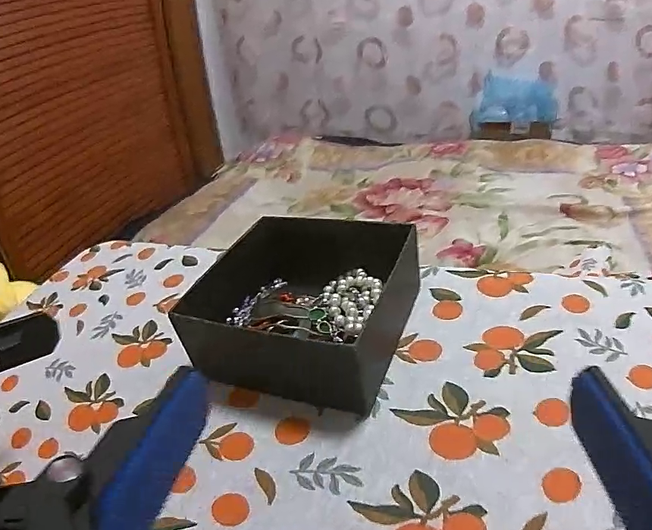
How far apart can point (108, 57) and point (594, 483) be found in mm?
1310

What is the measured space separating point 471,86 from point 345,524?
2.053m

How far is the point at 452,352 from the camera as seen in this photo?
11.46 inches

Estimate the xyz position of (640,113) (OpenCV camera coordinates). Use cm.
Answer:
(135.4, -66.2, 162.3)

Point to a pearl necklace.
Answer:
(352, 296)

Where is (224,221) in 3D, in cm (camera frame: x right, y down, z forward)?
(-24.8, -10.5, 111.9)

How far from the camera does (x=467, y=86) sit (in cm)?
192.9

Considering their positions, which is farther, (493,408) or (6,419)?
(6,419)

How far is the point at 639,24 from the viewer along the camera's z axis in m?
1.441

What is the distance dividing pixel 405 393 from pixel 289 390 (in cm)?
6.9

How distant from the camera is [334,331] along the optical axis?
0.967ft

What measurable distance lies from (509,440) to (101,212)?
114.5 cm

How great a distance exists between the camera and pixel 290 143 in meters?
1.528

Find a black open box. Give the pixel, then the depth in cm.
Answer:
(271, 363), 26.6 cm

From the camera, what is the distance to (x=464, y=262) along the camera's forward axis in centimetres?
86.2

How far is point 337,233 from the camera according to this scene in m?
0.351

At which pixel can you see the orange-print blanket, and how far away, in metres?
(468, 490), 0.207 metres

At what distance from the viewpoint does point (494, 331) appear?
29.9 cm

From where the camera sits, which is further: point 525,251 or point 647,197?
point 647,197

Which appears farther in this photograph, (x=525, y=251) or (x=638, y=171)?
(x=638, y=171)
